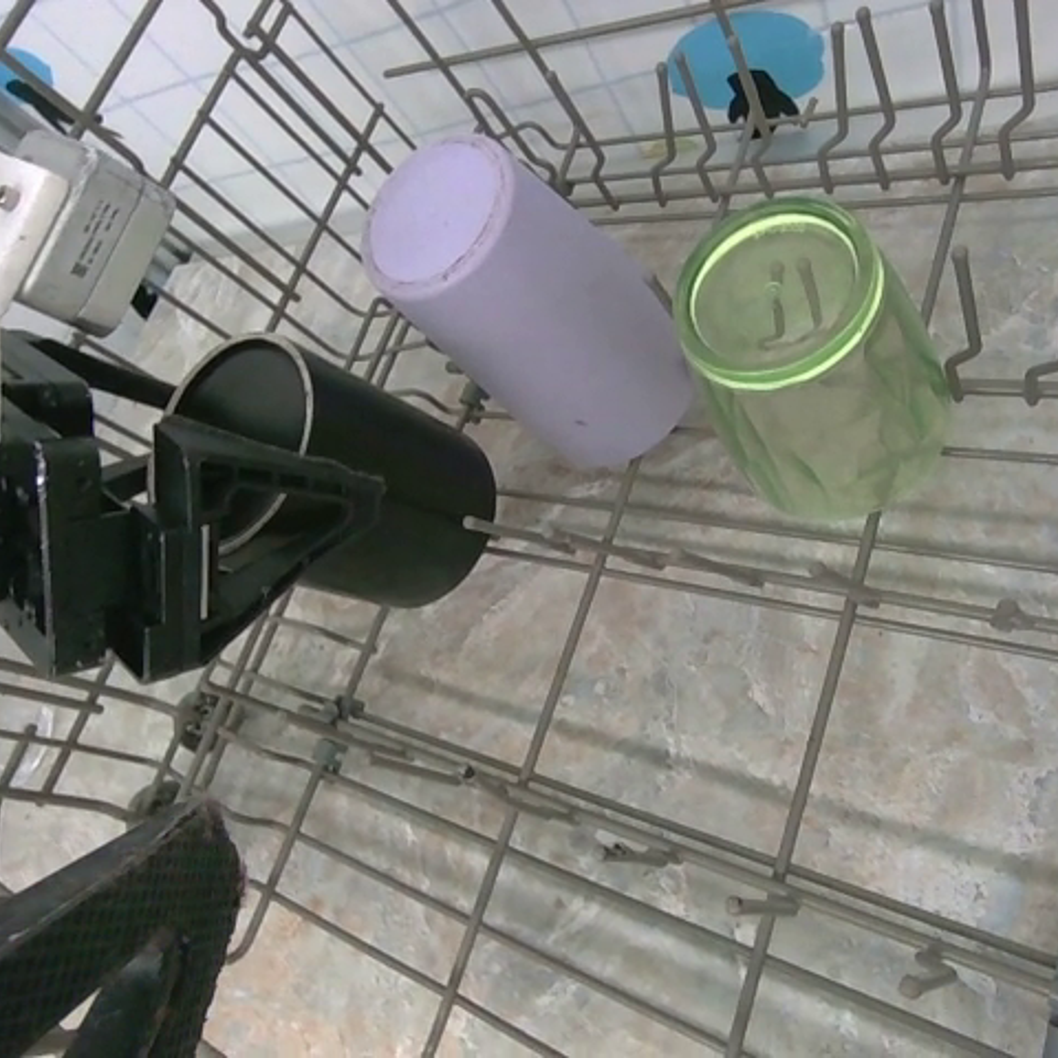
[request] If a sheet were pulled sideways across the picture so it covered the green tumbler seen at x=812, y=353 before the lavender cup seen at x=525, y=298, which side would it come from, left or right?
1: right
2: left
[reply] 1
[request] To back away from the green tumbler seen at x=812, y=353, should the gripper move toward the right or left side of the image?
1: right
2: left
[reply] 2
